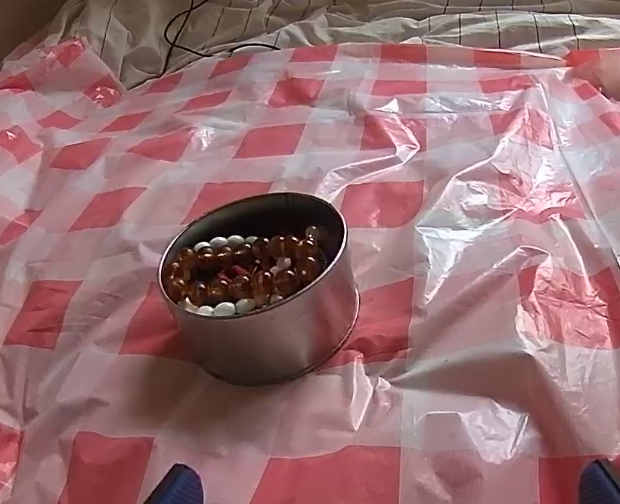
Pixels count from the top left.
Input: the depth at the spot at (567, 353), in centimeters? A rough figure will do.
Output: about 17 centimeters
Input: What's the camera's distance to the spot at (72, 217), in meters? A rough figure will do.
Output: about 0.36 meters
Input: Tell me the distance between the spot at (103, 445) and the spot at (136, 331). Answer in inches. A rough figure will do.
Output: about 3 inches
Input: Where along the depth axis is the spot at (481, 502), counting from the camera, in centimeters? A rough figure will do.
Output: about 14 centimeters
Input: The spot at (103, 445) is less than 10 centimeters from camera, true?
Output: nope
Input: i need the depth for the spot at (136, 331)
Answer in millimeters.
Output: about 258 millimeters
